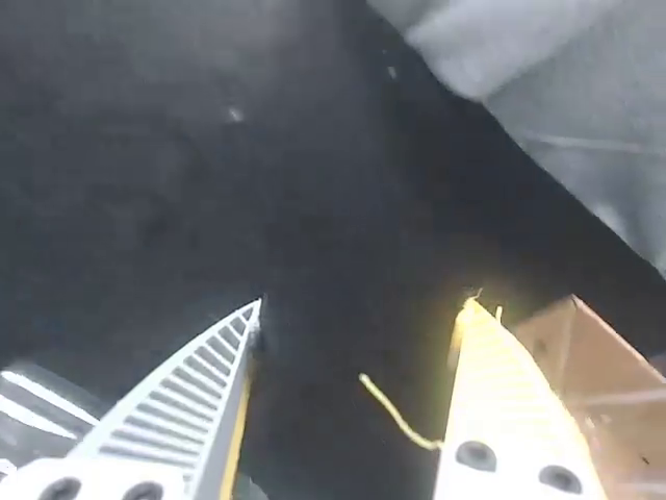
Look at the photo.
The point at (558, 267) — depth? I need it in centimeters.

35.4 cm

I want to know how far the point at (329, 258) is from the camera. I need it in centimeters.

25.6 cm

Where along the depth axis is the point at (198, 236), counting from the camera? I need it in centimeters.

22.6 cm

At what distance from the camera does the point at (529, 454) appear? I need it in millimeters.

78 mm

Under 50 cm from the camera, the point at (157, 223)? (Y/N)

Y

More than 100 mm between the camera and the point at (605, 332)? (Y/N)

Y

